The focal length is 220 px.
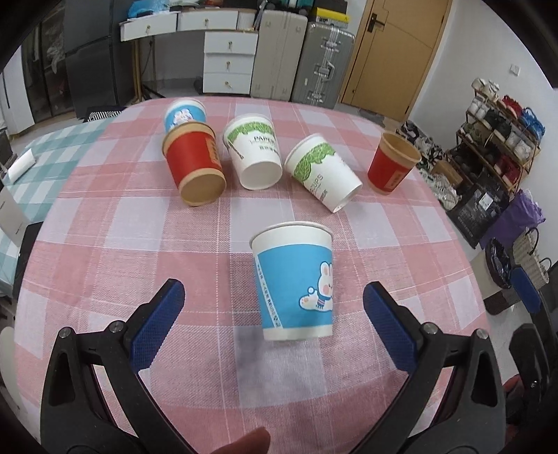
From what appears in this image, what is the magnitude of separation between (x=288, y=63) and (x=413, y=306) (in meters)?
1.592

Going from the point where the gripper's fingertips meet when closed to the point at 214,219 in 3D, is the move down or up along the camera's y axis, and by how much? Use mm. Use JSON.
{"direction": "up", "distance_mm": 35}

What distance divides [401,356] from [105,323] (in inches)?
9.36

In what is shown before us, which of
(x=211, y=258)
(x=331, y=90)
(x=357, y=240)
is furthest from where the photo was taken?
(x=331, y=90)

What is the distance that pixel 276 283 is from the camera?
0.495 ft

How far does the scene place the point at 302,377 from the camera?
0.154 metres

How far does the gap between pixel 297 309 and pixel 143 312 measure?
0.100 metres

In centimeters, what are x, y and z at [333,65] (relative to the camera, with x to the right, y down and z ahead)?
(43.2, -111.9, 121.8)

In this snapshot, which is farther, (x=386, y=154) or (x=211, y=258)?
(x=386, y=154)

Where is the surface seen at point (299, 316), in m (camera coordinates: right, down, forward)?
(0.018, 0.067, 0.138)

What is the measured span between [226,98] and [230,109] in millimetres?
74

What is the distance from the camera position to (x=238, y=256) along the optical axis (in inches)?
8.69

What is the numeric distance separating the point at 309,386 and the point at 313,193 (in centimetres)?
24.0

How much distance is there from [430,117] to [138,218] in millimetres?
2772

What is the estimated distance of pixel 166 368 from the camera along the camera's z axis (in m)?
0.137

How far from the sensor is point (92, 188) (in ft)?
0.771

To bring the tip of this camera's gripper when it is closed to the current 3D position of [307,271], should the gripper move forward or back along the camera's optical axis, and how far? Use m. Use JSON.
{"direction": "forward", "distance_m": 0.021}

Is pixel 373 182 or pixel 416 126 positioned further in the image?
pixel 416 126

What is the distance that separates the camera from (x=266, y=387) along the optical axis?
0.144 metres

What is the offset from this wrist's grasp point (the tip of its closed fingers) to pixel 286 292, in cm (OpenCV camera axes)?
(0.9, 1.6, 1.5)

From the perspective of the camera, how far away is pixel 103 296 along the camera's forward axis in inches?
6.25

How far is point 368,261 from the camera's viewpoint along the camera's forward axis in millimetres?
243

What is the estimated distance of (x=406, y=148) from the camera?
11.68 inches

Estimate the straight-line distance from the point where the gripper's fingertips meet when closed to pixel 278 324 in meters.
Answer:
0.040

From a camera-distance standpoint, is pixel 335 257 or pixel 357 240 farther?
pixel 357 240

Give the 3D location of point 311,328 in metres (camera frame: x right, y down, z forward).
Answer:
(0.027, 0.076, 0.135)

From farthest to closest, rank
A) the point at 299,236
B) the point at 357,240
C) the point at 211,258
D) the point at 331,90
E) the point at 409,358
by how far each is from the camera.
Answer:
the point at 331,90
the point at 357,240
the point at 211,258
the point at 299,236
the point at 409,358
